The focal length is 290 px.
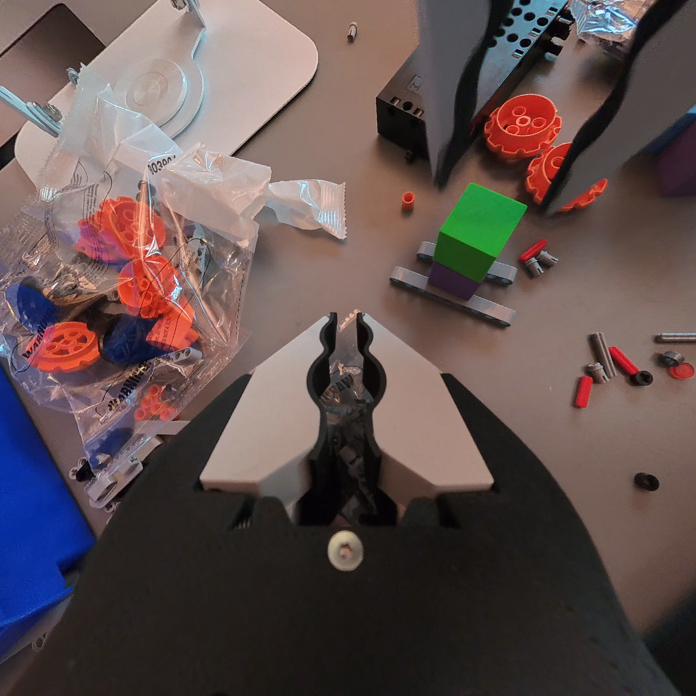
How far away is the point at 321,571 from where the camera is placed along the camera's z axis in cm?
4.7

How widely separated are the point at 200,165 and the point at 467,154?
16.1 centimetres

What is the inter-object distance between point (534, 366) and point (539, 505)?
117 millimetres

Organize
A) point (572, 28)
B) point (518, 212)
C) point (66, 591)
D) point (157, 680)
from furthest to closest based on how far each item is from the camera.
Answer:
point (572, 28), point (66, 591), point (518, 212), point (157, 680)

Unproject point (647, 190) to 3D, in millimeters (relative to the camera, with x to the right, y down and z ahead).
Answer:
(167, -88, 163)

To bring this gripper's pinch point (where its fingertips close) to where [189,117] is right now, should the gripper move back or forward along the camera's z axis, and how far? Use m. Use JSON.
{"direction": "forward", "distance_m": 0.061}

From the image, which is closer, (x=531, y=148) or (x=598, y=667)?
(x=598, y=667)

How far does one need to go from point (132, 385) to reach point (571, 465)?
9.39 inches

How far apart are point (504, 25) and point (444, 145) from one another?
0.15 metres

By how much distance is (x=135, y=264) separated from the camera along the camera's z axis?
0.18 meters

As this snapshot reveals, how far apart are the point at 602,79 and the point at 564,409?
20.3cm

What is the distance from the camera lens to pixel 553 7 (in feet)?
0.54

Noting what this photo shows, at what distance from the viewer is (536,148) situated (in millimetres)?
166

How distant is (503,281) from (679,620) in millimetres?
168

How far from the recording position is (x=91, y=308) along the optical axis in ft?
0.60

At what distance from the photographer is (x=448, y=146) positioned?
0.323 ft

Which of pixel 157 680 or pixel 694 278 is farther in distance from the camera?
pixel 694 278

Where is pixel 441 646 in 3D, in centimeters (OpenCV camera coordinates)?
(1.3, 4.1, 4.0)

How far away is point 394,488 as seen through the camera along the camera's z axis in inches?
2.76

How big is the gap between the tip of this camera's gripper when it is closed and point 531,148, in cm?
14.3

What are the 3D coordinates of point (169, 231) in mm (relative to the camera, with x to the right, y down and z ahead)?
(-109, -71, 177)

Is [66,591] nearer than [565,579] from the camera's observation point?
No

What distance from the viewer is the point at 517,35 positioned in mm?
164

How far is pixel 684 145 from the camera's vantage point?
148mm

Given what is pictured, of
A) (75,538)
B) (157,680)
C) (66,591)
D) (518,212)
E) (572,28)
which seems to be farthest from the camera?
(572,28)

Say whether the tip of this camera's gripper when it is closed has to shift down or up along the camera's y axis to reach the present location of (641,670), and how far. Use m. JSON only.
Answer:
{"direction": "down", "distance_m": 0.060}

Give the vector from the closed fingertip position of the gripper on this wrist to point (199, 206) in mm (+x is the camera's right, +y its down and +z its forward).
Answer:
(-81, -62, 9)
